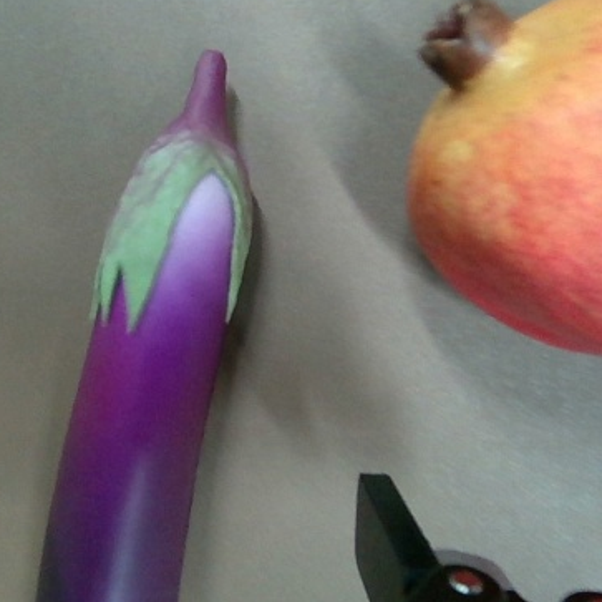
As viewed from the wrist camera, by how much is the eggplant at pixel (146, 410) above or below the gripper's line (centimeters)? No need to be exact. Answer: 3 cm up.
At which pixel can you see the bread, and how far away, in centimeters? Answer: Can't see any bread.
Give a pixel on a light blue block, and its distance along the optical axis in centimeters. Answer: Not in frame.
